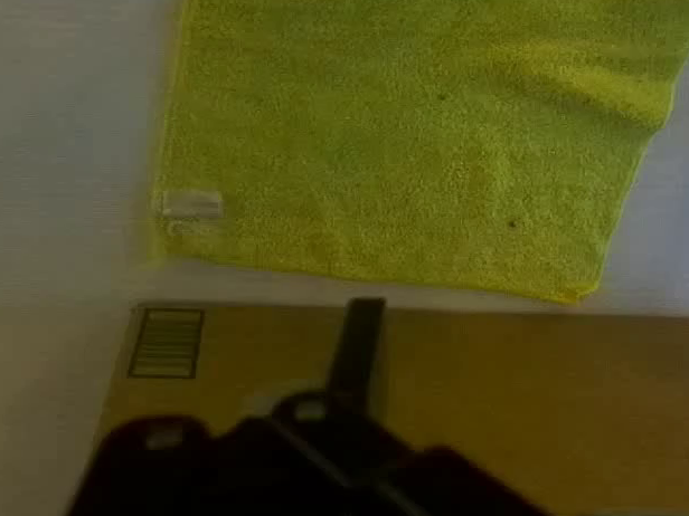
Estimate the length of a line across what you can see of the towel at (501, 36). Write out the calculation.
True size ≈ 31.7 cm
Endpoints: (185, 1), (687, 57)
Apparent size = √((687 - 185)² + (57 - 1)²) = 505 px
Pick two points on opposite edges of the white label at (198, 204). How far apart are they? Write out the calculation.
True size ≈ 3.7 cm
Endpoints: (162, 204), (223, 204)
Apparent size = 223 - 162 = 61 px
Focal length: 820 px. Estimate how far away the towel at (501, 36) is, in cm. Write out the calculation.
Depth = focal length · true size / apparent size = 820 · 31.7 / 505 = 51.5 cm
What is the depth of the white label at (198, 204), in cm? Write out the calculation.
Depth = focal length · true size / apparent size = 820 · 3.7 / 61 = 49.7 cm
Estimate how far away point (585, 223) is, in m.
0.59
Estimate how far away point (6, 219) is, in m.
0.51
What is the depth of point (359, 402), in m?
0.12
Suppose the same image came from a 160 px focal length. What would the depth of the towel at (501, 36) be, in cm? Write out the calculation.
Depth = focal length · true size / apparent size = 160 · 31.7 / 505 = 10.0 cm
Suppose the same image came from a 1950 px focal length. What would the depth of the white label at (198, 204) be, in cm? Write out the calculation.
Depth = focal length · true size / apparent size = 1950 · 3.7 / 61 = 118.3 cm
